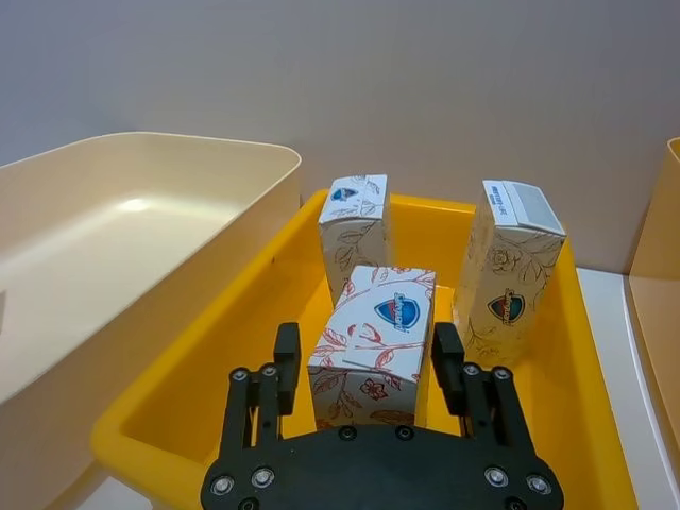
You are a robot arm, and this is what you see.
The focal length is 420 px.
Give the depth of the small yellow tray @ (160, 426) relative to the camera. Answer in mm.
Depth: 170 mm.

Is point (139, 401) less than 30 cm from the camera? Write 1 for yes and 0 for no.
1

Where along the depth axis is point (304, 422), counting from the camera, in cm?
The camera is 22.9 cm from point (304, 422).

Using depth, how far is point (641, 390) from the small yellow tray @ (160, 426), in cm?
It's about 26.8 cm.

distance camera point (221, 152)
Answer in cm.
That's 41.9 cm.

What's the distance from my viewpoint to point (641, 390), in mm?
250 mm or so.

